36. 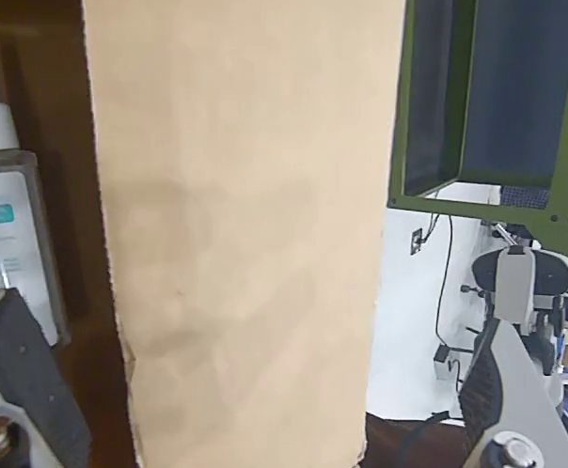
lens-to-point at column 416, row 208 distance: 92.3 centimeters.
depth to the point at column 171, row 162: 13.3 centimeters.
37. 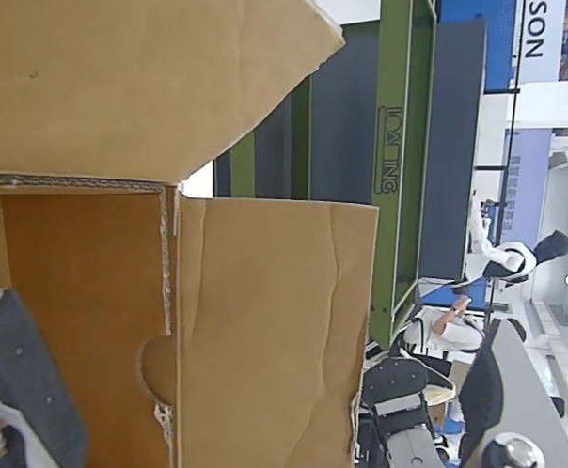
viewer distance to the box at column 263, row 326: 26.8 centimeters.
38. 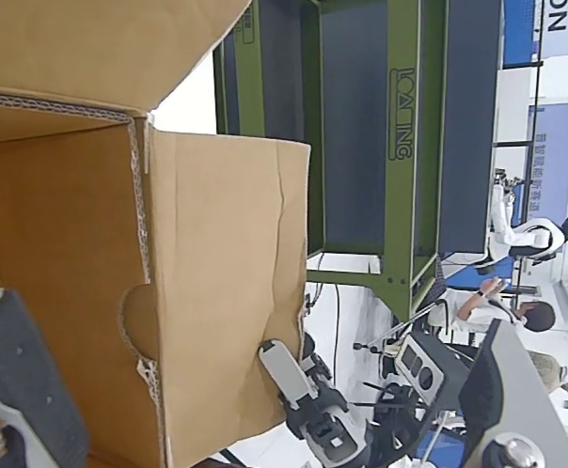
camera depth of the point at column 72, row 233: 27.2 centimeters.
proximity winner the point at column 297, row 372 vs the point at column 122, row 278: The point at column 122, row 278.
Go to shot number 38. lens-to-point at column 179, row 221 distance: 26.2 centimeters.
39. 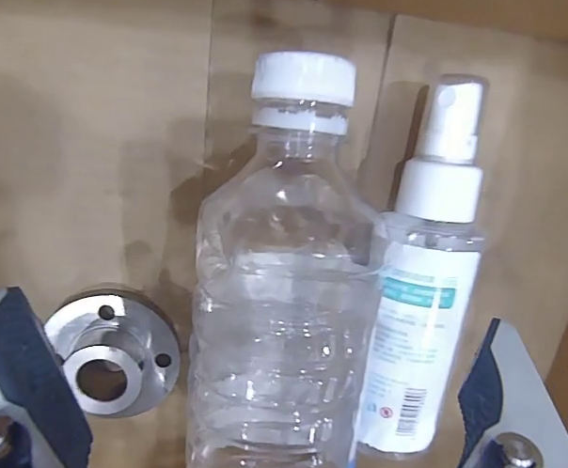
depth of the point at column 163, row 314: 18.3 centimeters.
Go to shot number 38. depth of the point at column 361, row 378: 327.2 centimeters.
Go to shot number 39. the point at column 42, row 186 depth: 16.7 centimeters.
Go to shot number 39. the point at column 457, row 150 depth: 15.9 centimeters.
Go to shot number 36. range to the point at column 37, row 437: 7.6 centimeters.
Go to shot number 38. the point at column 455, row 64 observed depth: 118.0 centimeters.
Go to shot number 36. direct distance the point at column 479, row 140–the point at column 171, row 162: 115.3 centimeters.
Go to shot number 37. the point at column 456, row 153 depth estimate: 121.6 centimeters.
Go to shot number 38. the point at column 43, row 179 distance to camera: 27.8 centimeters.
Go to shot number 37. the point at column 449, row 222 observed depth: 123.8 centimeters.
